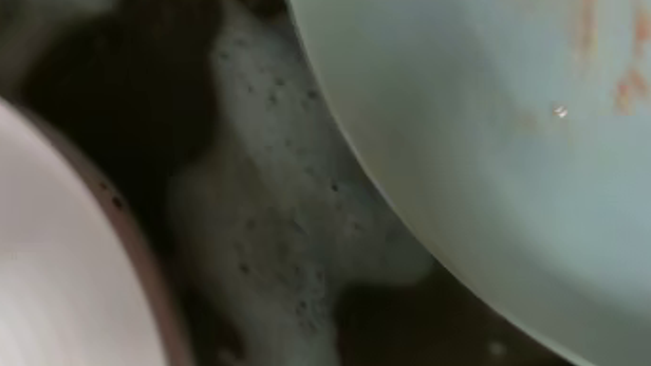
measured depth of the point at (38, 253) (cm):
15.3
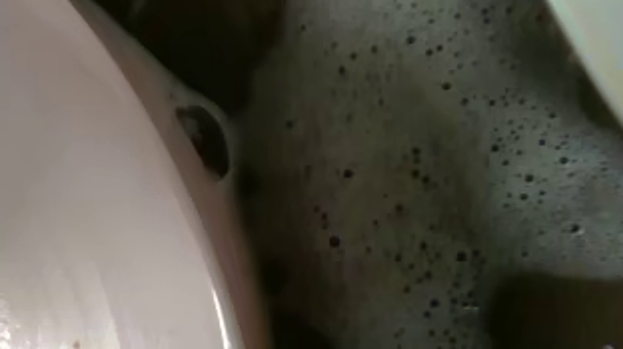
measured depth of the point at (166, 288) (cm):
10.5
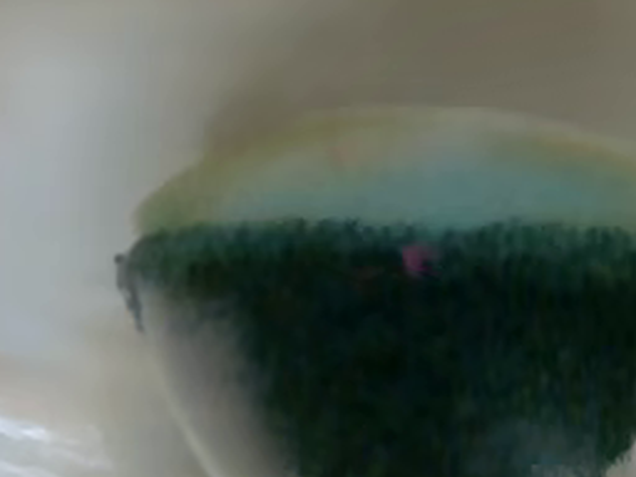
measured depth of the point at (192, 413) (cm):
9.2
